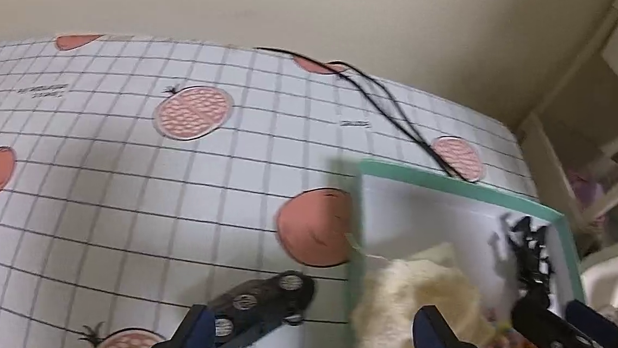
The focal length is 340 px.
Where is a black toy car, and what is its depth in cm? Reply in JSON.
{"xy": [262, 312], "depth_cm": 16.6}
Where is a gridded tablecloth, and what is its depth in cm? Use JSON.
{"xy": [96, 187], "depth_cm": 20.3}
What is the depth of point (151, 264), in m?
0.19
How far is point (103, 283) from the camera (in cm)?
17.5
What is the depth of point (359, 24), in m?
0.36
